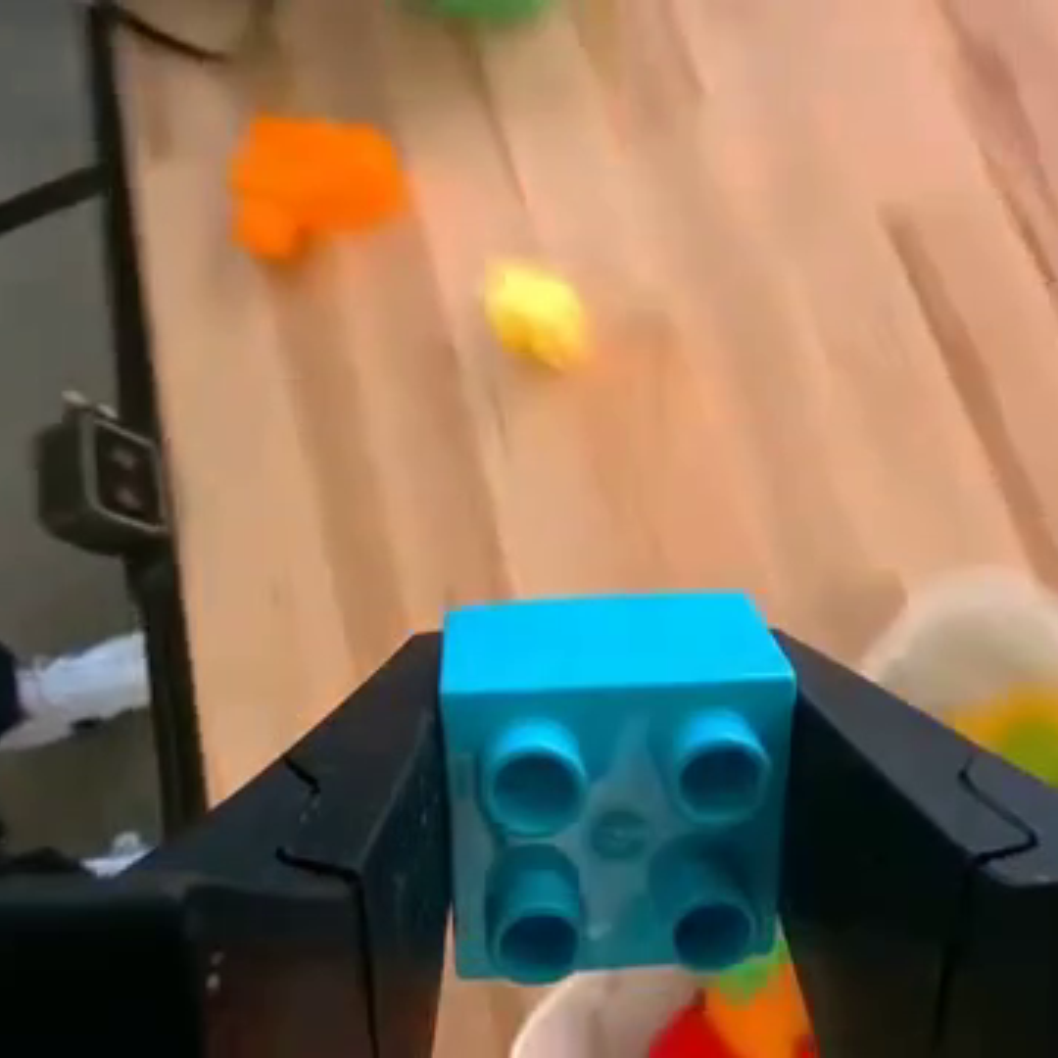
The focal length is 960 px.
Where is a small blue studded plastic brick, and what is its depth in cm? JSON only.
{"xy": [615, 771], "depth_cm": 8.9}
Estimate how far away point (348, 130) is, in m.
0.410
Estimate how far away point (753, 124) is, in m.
0.396
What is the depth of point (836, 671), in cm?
9.2
